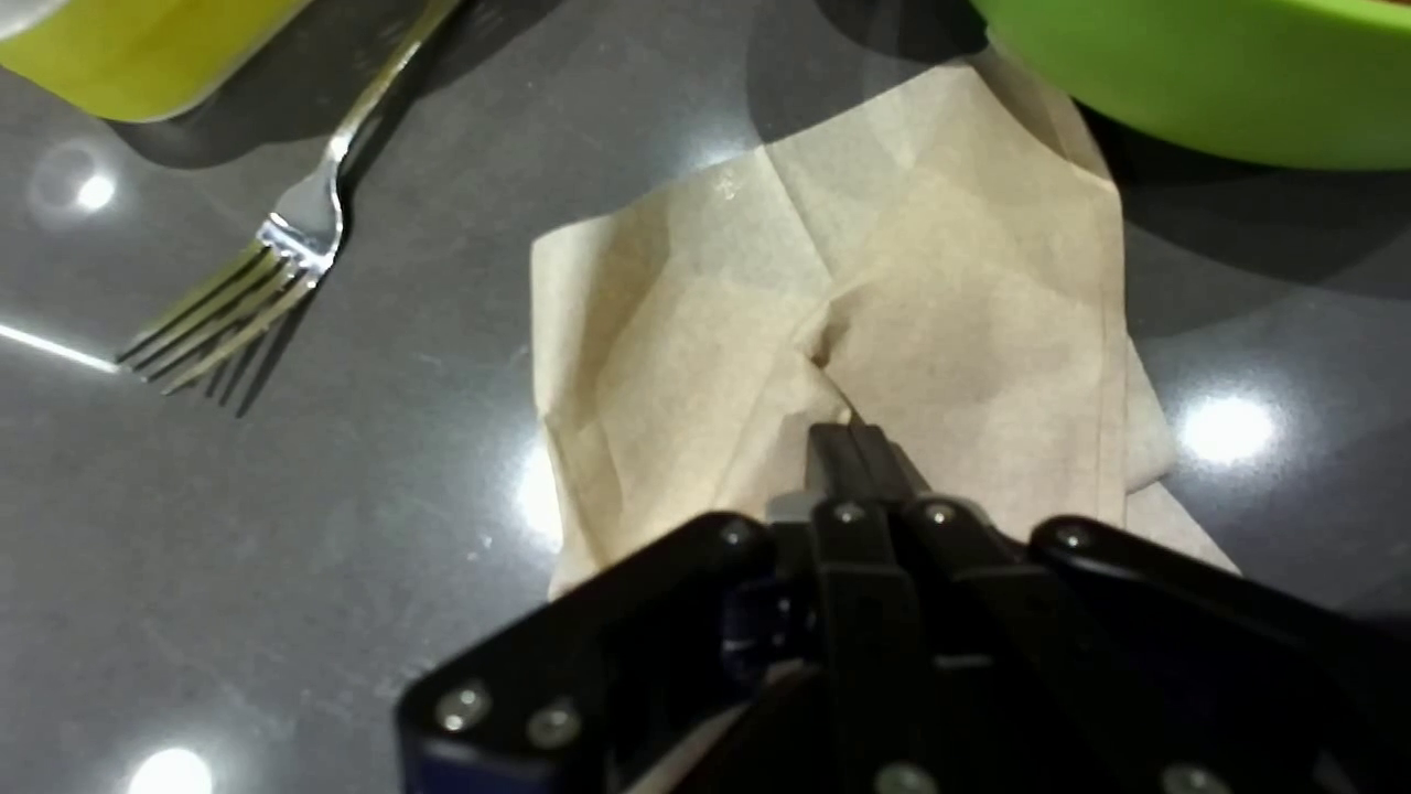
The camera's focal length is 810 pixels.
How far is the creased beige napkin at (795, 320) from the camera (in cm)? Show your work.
True span ≈ 14.2 cm
Opposite edges: (533, 330), (1123, 308)
Span in the image = √((1123 − 533)² + (330 − 308)²) = 590 px
Depth = focal length × true span ÷ span in the image = 810 × 14.2 ÷ 590 = 19.5 cm
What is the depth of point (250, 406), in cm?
22.2
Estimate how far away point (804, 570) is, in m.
0.121
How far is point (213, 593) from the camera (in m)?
0.212
